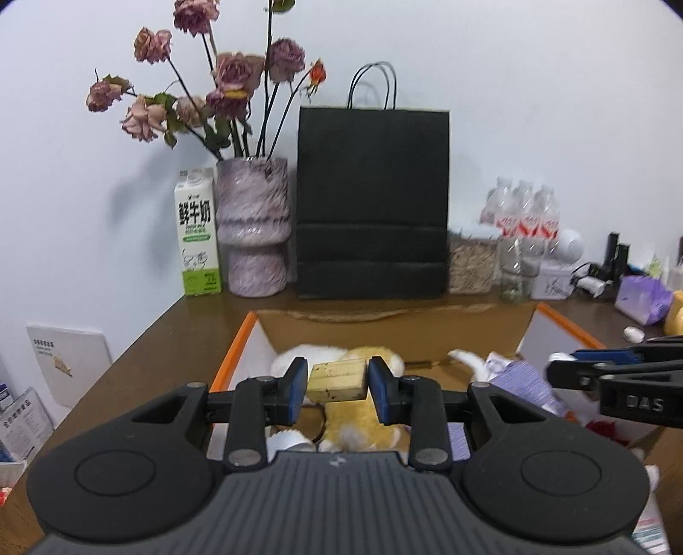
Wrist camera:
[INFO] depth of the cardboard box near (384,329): 32.9 cm
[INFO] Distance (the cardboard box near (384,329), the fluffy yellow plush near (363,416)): 13.5 cm
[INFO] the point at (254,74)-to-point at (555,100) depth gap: 16.4 cm
